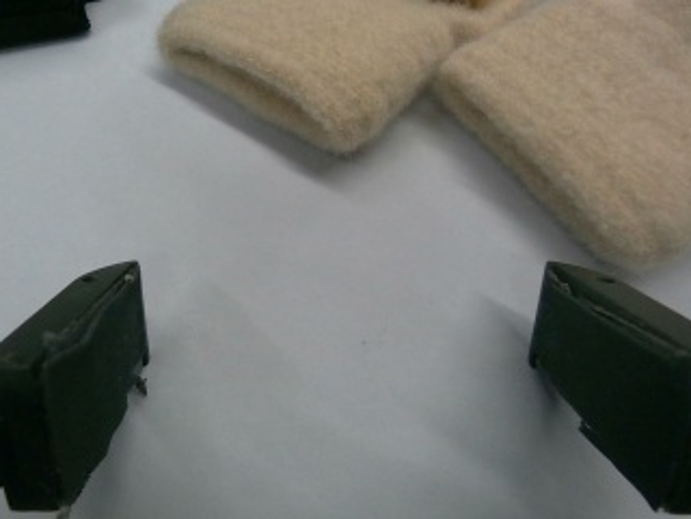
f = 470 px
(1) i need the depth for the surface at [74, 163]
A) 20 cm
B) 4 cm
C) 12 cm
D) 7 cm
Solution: C
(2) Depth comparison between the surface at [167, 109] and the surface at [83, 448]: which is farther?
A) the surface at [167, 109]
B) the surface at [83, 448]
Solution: A
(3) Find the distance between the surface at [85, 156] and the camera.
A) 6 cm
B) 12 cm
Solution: B
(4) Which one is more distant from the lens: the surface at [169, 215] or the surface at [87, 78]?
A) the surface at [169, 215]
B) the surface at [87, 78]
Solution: B
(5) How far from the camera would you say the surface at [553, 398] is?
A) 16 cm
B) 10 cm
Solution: B
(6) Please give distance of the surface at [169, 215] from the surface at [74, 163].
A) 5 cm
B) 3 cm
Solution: B
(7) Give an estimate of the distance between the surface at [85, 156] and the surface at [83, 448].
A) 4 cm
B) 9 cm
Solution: B
